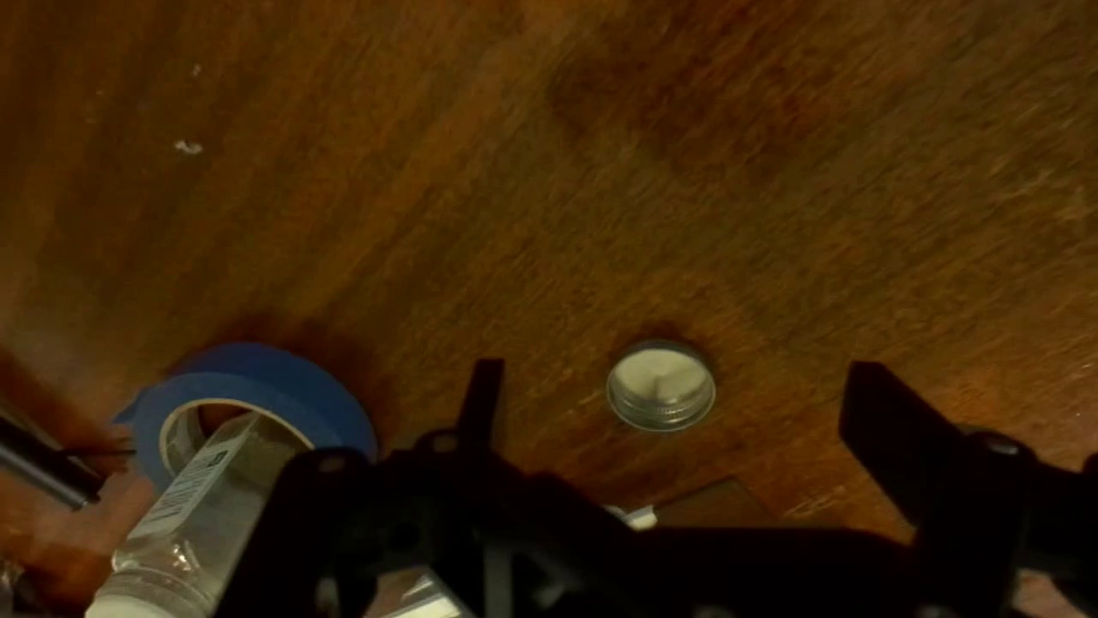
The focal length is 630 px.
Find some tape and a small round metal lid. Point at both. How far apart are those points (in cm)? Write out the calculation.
Tape: pixel (283, 383), depth ~ 27.4 cm
Small round metal lid: pixel (660, 386), depth ~ 26.9 cm
Difference in the image plane ~ 16.3 cm
Depth difference = 27.4 - 26.9 = 0.5 cm
Total distance = sqrt(difference in the image plane**2 + depth difference**2) = sqrt(16.3**2 + 0.5**2) = 16.3 cm
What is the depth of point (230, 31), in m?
0.215
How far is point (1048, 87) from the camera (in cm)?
18.8
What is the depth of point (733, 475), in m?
0.293
